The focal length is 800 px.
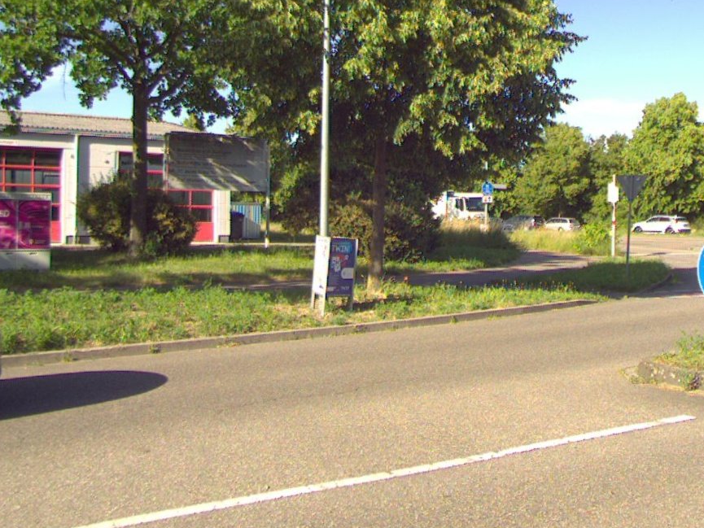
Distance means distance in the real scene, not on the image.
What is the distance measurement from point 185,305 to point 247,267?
284 inches

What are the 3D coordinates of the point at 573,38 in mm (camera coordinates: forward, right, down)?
(13668, 3884, -3790)

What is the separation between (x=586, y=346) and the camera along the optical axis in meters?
9.86

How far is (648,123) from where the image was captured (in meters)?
68.6

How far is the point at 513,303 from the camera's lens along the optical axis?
1429 centimetres

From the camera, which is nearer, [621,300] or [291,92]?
[291,92]

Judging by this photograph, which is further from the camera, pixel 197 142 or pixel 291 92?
pixel 197 142

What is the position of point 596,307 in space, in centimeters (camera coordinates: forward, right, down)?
(1384, 425, 73)

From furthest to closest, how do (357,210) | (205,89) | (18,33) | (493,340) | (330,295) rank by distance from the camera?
(357,210)
(205,89)
(18,33)
(330,295)
(493,340)

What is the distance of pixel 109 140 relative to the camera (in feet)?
102

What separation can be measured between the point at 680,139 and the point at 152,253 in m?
58.0

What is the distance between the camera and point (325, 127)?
45.7ft

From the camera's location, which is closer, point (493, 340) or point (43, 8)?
point (493, 340)

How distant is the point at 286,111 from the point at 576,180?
69794 millimetres

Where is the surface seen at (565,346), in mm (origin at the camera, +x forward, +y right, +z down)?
(9783, 2607, 963)

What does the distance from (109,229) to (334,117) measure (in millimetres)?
8773

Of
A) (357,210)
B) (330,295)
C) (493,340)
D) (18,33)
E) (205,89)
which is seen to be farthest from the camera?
(357,210)

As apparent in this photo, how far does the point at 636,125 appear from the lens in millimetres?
71280

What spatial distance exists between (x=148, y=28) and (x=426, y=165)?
8385mm

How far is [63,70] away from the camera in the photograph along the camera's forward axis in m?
19.5

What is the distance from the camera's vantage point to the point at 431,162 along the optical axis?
14877 millimetres

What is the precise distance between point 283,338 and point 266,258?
10353mm

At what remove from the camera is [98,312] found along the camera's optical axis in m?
10.7
